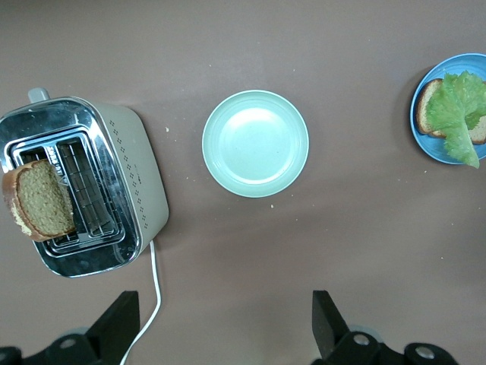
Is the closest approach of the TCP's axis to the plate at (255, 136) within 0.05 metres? no
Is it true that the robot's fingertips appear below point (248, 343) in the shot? no
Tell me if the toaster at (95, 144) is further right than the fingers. no
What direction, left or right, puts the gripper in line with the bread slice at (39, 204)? left
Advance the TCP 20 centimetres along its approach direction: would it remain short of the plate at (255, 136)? yes
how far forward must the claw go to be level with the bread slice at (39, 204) 0.218 metres
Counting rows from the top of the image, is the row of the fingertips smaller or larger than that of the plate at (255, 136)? larger
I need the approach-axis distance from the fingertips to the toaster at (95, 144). 0.234 metres
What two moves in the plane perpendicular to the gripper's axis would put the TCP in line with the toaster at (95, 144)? 0.190 metres to the left, then 0.097 metres up
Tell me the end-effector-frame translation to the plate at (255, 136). 0.029 metres to the right, then 0.120 metres up, then 0.407 metres forward
